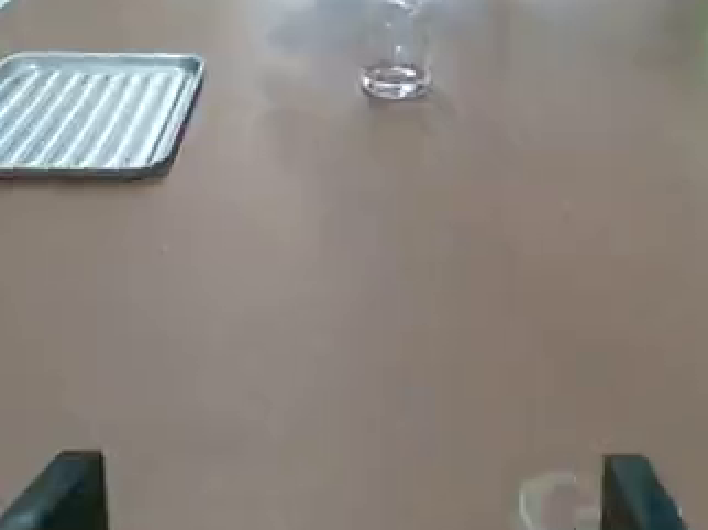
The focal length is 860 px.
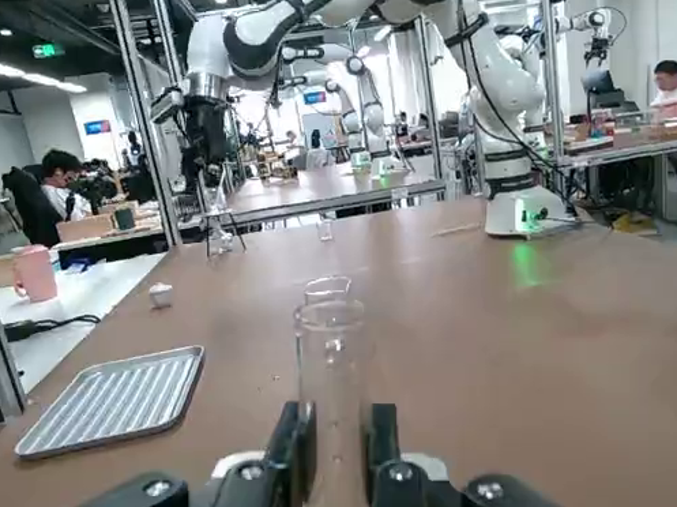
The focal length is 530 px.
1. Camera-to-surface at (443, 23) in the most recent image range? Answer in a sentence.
The surface at (443, 23) in the most recent image sits about 1133 mm away.
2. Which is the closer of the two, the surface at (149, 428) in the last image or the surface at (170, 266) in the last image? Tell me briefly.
The surface at (149, 428) in the last image.
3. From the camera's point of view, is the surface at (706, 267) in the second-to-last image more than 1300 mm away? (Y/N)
N
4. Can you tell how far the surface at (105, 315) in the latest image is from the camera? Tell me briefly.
Approximately 1214 mm.
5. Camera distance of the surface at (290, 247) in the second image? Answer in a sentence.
That's 1598 mm.
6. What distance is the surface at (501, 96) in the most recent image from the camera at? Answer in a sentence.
The depth is 1161 mm.
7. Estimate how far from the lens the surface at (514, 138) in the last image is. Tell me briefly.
Roughly 1244 mm.
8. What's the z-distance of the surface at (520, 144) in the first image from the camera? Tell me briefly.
730 mm or so.
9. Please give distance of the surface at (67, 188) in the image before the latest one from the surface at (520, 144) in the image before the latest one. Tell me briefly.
roughly 371 mm
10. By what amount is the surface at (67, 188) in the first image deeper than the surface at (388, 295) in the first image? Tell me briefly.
Around 114 mm, I think.
